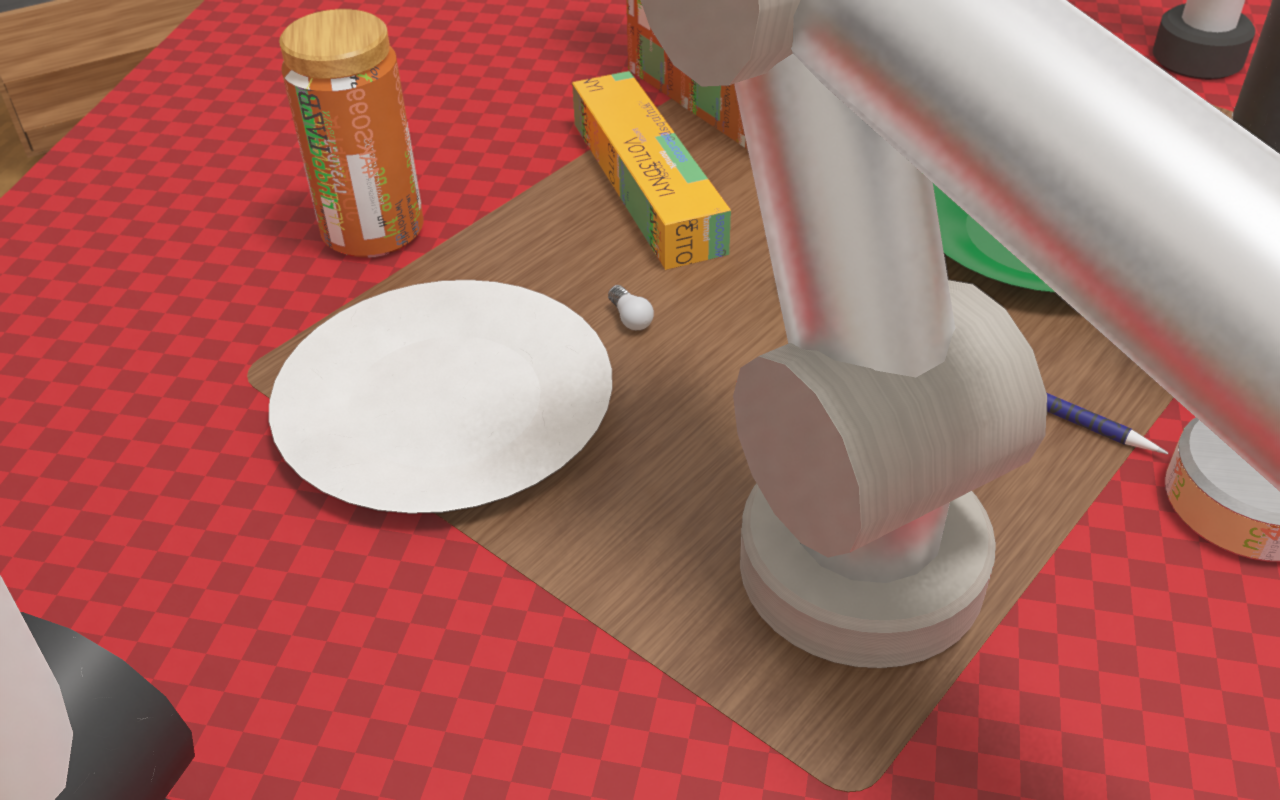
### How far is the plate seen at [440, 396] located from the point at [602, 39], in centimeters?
45.3 cm

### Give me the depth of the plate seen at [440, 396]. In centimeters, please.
71.9 cm

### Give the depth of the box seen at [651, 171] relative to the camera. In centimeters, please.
82.8 cm

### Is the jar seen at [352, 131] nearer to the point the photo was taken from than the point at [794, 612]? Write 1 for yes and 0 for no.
0

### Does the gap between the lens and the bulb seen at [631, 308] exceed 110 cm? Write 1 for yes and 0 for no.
0

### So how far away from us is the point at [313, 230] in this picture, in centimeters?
85.1 cm

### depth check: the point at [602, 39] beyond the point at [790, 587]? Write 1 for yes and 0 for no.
1

